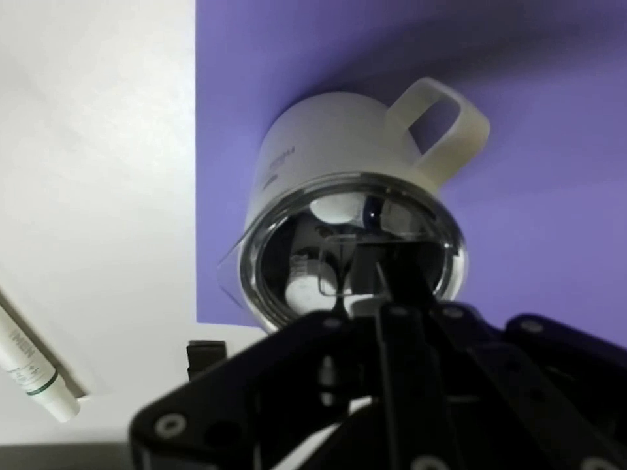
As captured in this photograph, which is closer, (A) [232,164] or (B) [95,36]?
(B) [95,36]

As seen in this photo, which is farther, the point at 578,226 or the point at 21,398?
the point at 21,398

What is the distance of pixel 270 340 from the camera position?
0.113 metres

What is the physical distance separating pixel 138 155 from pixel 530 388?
0.744ft

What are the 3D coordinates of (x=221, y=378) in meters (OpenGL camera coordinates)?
(-0.019, -0.029, -0.098)

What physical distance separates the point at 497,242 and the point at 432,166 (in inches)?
5.56

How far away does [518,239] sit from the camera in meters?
0.291

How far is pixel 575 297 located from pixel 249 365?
28.4 cm

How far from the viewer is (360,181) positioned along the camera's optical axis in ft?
0.522

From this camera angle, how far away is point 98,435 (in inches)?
15.35

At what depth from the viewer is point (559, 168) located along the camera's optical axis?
10.44 inches

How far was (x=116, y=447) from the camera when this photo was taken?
7.8 centimetres

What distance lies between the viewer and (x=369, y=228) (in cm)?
18.0

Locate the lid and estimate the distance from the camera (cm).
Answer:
(314, 243), 18.9 cm

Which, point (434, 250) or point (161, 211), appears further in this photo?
point (161, 211)

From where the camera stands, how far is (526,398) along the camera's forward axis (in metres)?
0.088

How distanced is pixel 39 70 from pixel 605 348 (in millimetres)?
258

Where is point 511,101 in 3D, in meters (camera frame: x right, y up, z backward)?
(0.101, 0.068, -0.245)
